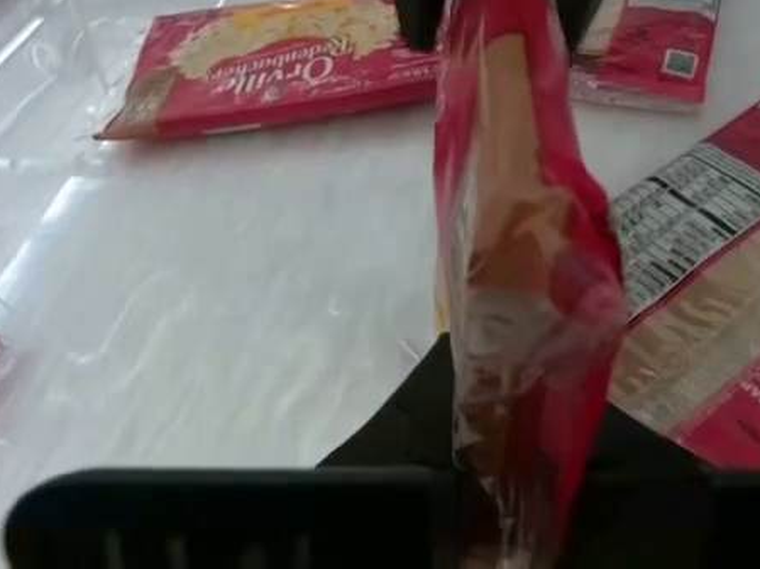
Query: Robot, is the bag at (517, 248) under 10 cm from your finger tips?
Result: Yes
